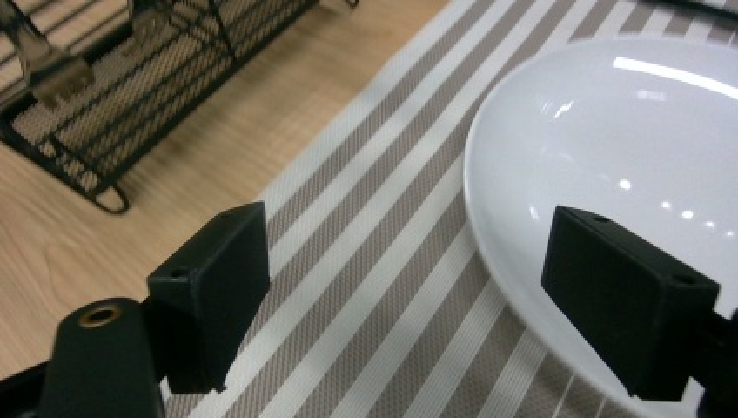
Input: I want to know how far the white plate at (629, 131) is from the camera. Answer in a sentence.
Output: Seen from the camera, the white plate at (629, 131) lies at a depth of 200 mm.
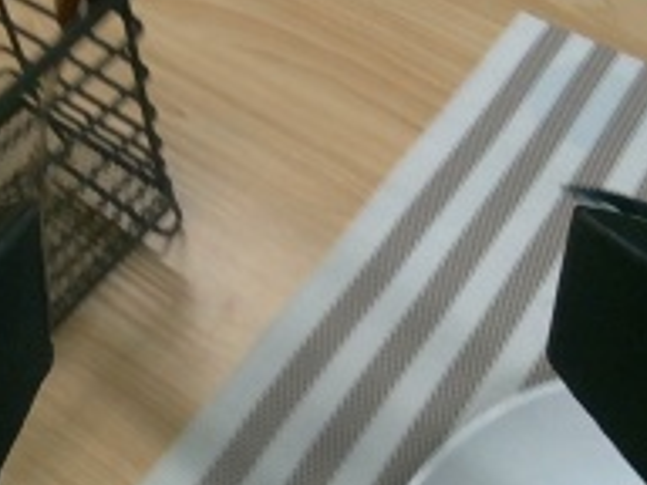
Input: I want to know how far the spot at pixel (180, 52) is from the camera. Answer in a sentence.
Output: Seen from the camera, the spot at pixel (180, 52) lies at a depth of 337 mm.
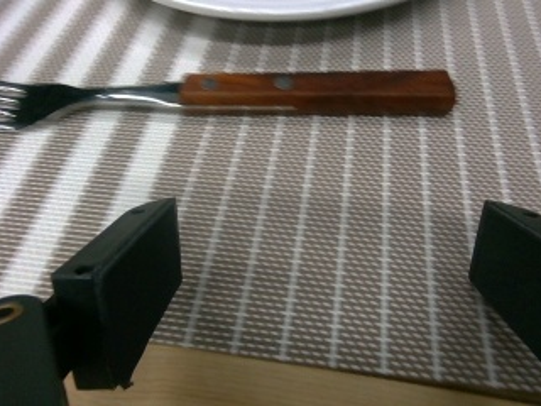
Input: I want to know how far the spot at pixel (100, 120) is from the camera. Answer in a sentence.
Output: Seen from the camera, the spot at pixel (100, 120) lies at a depth of 141 mm.
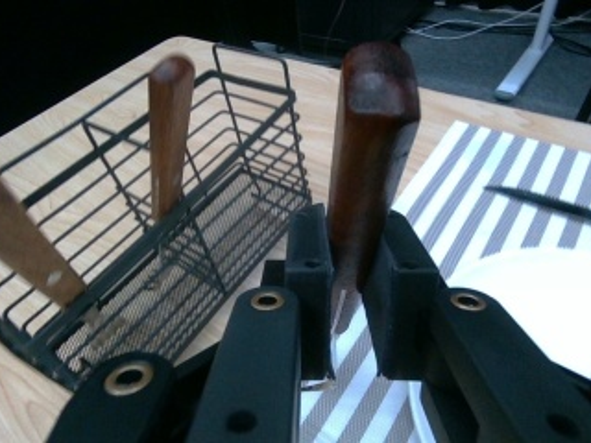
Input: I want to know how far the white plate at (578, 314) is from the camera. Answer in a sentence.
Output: Seen from the camera, the white plate at (578, 314) lies at a depth of 260 mm.
